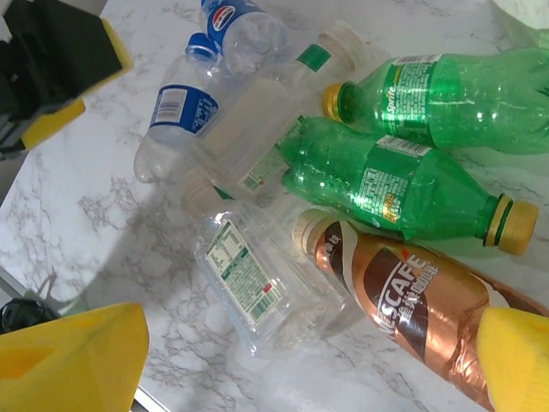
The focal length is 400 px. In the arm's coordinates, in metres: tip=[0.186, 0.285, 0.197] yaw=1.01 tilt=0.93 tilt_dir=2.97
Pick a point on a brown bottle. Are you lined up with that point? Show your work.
Brown bottle: pixel (421, 301)
Going straight down, the gripper lands at: (427, 335)
Error right in the image ≈ -0.001 m
Error up in the image ≈ 0.016 m
Image right, in the arm's axes = (cos(yaw), sin(yaw)) = (cos(1.01), sin(1.01)) = (0.532, 0.847)
Image up, in the arm's axes = (-sin(yaw), cos(yaw)) = (-0.847, 0.532)
Move = error right × image right + error up × image up = -0.001 × (0.532, 0.847) + 0.016 × (-0.847, 0.532) = (-0.014, 0.008) m
Goal = tip + move = (0.186, 0.285) + (-0.014, 0.008) = (0.172, 0.293) m
Length of the move = √((-0.014)² + 0.008²) = 0.016 m
Lined up (within 0.02 m)? 0.016 < 0.02, so yes
